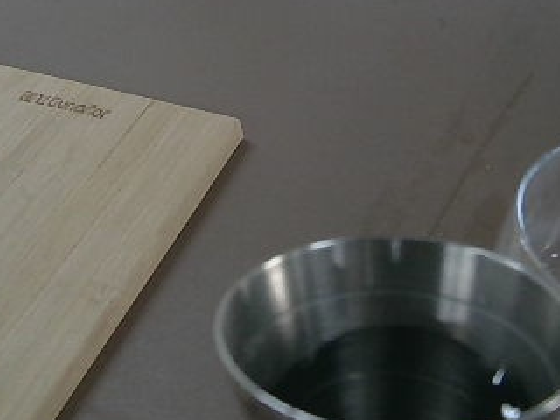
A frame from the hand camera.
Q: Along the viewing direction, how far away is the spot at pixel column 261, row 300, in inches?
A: The camera is 7.3 in from the spot at pixel column 261, row 300.
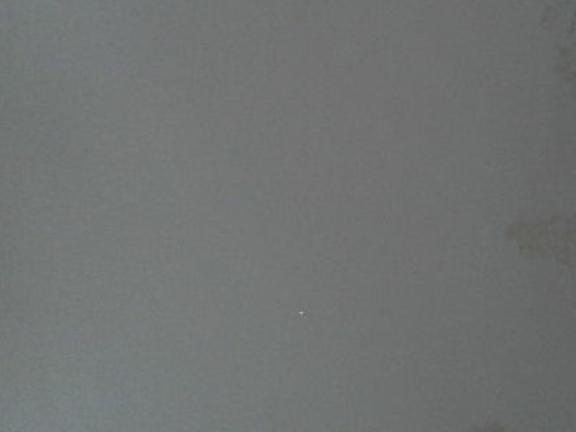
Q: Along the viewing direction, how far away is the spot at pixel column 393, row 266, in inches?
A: The camera is 14.0 in from the spot at pixel column 393, row 266.
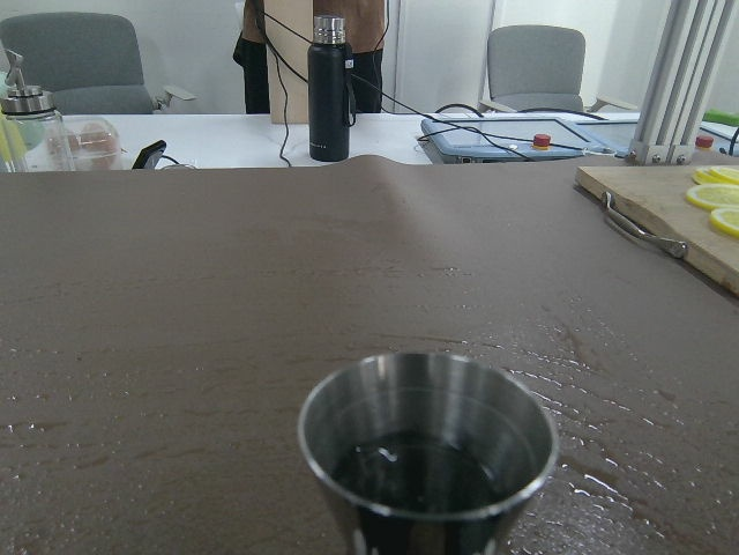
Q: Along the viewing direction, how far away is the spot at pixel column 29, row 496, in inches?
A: The camera is 8.6 in from the spot at pixel column 29, row 496.
